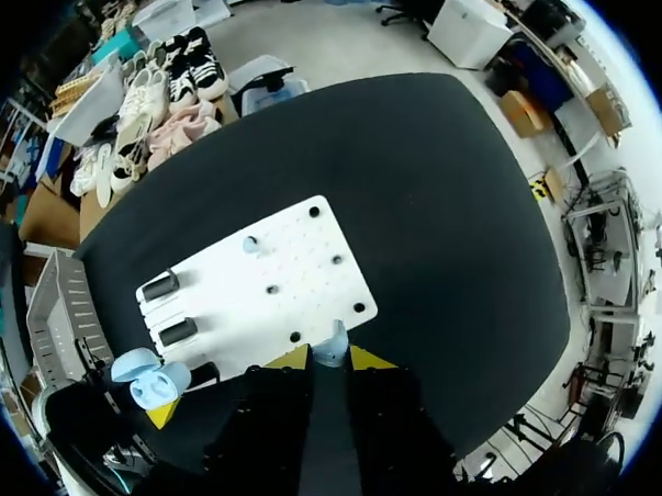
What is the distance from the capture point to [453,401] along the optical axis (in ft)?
0.846

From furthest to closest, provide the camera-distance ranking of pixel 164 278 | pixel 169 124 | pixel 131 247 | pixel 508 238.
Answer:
pixel 169 124, pixel 508 238, pixel 131 247, pixel 164 278

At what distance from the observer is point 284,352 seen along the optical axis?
245 mm

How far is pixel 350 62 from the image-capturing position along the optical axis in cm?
121.2

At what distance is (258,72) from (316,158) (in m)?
1.364

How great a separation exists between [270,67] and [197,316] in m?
1.544

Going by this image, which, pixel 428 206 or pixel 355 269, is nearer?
pixel 355 269

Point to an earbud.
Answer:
(331, 347)

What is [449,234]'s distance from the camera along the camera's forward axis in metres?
0.284

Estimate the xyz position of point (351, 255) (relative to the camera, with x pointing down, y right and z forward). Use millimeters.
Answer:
(8, 24, 264)

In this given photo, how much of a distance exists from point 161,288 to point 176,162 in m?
0.186

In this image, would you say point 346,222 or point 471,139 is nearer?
point 346,222

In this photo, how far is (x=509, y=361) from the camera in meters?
0.270

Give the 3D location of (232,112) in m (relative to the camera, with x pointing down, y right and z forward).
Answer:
(-0.488, -0.349, 0.670)

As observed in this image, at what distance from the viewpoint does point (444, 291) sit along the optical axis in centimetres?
27.5

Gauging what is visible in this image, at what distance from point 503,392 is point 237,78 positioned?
71.40 inches

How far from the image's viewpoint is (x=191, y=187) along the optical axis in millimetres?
271

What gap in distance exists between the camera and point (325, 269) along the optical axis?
260 mm
